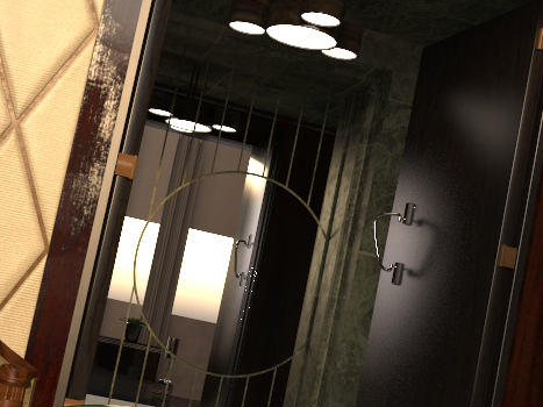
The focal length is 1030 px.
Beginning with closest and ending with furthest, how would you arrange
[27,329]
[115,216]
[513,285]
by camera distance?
[27,329]
[115,216]
[513,285]

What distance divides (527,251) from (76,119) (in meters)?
1.40

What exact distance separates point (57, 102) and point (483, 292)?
55.0 inches

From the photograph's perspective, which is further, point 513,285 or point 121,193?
point 513,285

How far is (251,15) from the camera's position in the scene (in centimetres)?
374

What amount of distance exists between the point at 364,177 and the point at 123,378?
1.39 m

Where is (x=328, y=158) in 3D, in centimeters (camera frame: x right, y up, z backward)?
(27, 21, -485)

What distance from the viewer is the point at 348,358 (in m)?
4.46

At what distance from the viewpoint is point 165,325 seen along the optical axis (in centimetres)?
457

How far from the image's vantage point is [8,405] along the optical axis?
6.69 ft

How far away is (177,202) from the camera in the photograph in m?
4.63

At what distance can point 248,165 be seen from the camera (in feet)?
15.5

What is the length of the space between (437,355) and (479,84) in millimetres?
910

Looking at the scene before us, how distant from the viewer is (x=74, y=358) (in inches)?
108

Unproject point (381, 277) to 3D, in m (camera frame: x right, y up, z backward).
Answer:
(0.40, -0.27, -3.80)

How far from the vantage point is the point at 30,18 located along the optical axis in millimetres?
2615

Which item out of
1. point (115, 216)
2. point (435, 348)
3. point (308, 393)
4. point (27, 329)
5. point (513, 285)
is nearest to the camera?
point (27, 329)

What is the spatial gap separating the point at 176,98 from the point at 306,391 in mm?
1444

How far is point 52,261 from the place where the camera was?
2.71 m

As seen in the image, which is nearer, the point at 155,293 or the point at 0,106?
the point at 0,106

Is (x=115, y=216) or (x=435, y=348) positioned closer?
(x=115, y=216)

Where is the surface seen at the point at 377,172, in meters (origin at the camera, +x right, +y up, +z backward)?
(0.46, 0.13, -4.56)

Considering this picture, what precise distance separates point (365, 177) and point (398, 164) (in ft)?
0.50
